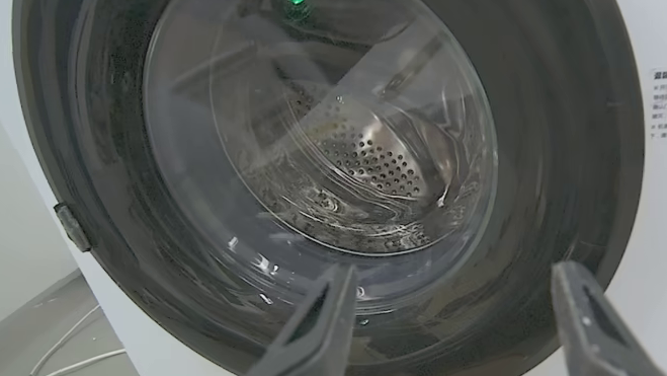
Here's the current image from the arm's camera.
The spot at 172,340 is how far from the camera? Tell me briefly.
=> Maybe 59.9 cm.
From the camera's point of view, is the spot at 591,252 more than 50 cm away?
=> no
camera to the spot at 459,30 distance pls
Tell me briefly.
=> Approximately 33.2 cm.
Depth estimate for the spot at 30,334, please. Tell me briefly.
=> Depth: 138.1 cm.
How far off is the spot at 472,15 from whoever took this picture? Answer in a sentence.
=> It's about 32.1 cm away.
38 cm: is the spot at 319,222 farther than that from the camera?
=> yes
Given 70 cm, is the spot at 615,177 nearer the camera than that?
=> yes
